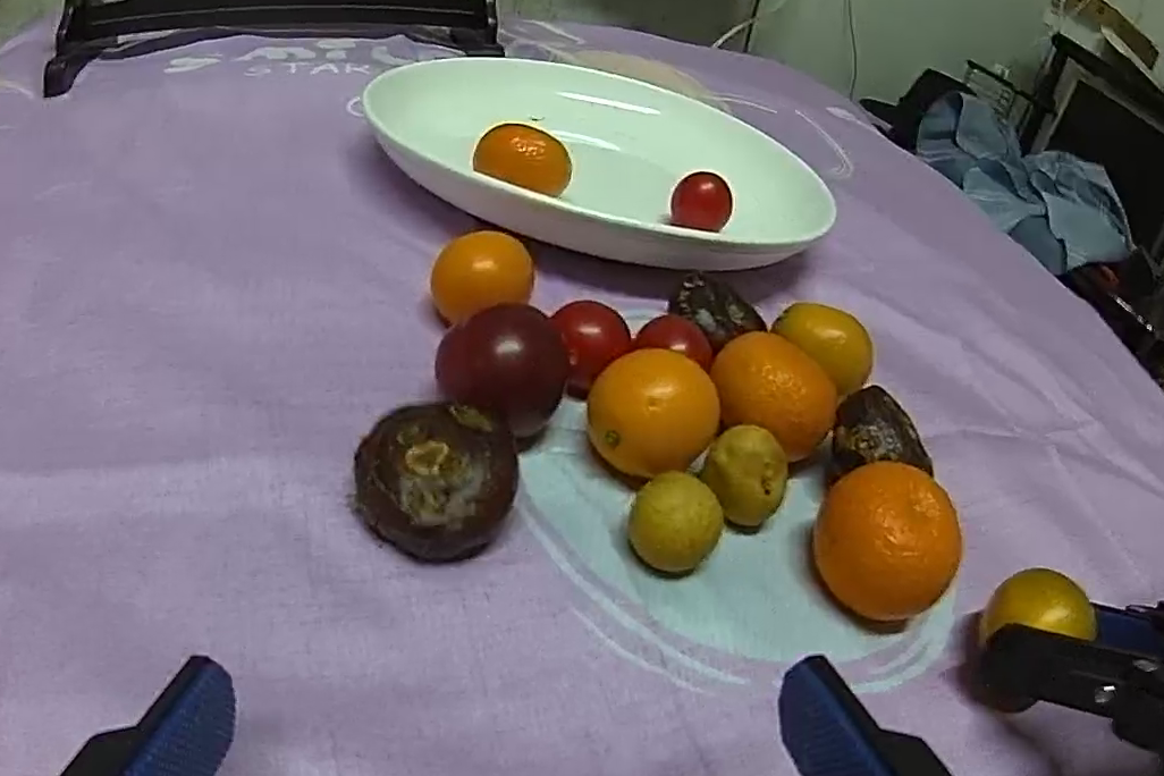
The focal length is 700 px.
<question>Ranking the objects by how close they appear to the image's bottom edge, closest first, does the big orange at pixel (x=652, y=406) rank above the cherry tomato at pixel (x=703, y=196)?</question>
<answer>yes</answer>
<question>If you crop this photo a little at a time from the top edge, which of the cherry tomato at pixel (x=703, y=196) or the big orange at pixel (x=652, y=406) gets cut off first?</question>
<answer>the cherry tomato</answer>
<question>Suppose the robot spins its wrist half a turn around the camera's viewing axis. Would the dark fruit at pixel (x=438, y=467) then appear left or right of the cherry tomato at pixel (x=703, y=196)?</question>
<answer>right</answer>
